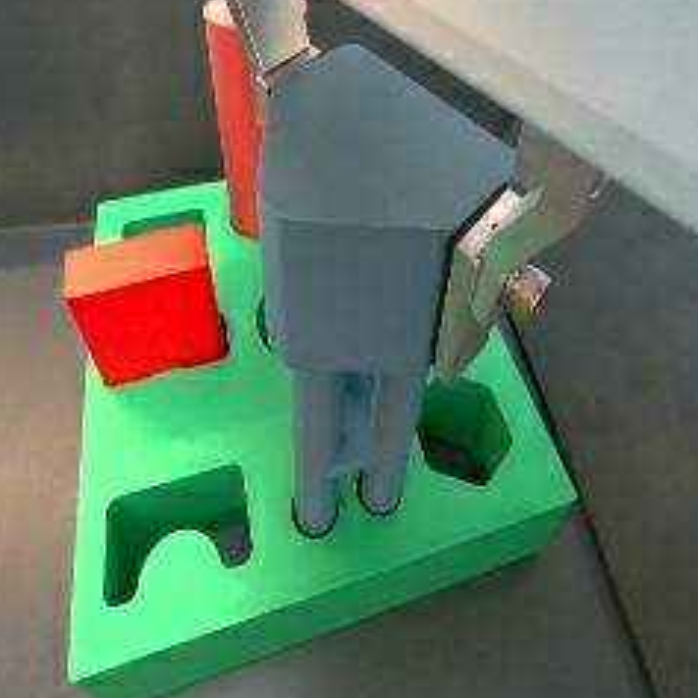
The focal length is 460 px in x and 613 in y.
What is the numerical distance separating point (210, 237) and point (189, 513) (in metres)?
0.14

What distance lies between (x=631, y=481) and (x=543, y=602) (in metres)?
0.07

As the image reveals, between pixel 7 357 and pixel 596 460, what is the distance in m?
0.38

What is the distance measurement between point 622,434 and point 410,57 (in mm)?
257

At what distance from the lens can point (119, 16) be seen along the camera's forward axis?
12.49 inches

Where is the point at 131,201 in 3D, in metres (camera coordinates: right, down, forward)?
(-0.151, -0.077, 0.318)

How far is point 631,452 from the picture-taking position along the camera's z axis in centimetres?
25.9

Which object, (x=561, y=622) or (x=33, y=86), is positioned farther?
(x=33, y=86)

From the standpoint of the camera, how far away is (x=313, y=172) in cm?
11.7

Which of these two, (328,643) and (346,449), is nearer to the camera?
(346,449)

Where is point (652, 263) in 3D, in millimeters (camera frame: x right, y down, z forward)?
(186, -39, 279)

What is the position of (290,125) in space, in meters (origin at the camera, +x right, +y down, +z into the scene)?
(-0.016, -0.046, 0.127)

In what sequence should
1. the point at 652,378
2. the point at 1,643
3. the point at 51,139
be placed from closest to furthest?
1. the point at 1,643
2. the point at 652,378
3. the point at 51,139

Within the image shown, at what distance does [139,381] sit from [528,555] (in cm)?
22.7

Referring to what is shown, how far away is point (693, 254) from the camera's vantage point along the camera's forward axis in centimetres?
26.2

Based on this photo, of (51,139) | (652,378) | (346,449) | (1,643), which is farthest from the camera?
(51,139)

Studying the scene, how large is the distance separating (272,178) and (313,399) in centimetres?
6.0

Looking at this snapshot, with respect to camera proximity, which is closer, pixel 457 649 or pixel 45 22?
pixel 457 649

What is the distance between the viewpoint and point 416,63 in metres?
0.36

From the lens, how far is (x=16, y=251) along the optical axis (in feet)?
1.17

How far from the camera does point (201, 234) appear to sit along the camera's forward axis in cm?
22.6

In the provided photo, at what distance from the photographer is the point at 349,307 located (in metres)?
0.12

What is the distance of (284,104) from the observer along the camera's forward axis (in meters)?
0.13
